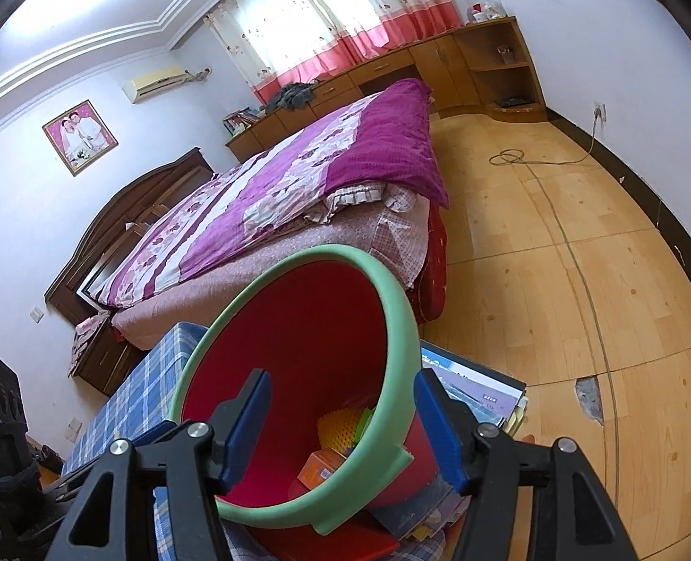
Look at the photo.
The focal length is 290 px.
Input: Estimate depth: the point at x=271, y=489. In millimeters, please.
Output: I'd estimate 267 mm.
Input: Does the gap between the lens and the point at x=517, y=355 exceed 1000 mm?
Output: No
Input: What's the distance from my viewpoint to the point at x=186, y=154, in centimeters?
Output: I'd say 247.6 cm.
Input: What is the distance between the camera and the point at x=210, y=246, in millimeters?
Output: Roughly 859 mm from the viewpoint.
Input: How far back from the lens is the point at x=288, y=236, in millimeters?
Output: 688 mm.
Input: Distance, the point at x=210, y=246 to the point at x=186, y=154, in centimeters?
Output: Approximately 235.3 cm.
